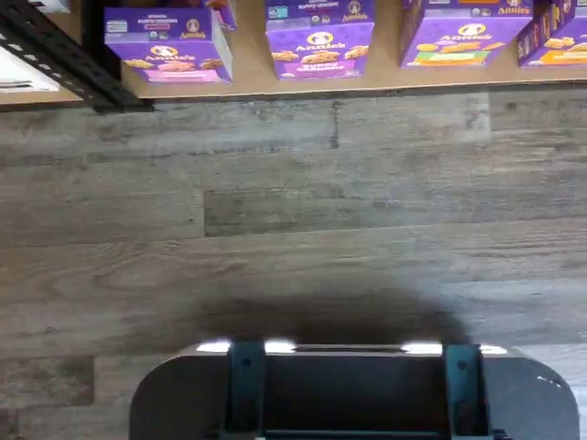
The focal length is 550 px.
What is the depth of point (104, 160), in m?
0.980
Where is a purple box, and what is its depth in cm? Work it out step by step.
Location: (318, 37)
Edges: (269, 39), (370, 39)
Size in pixels = 370 − 269 = 101 px
Physical size ≈ 13.6 cm
Depth = focal length × physical size / size in pixels = 550 × 13.6 / 101 = 74.1 cm
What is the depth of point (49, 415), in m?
0.957
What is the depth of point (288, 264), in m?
0.957
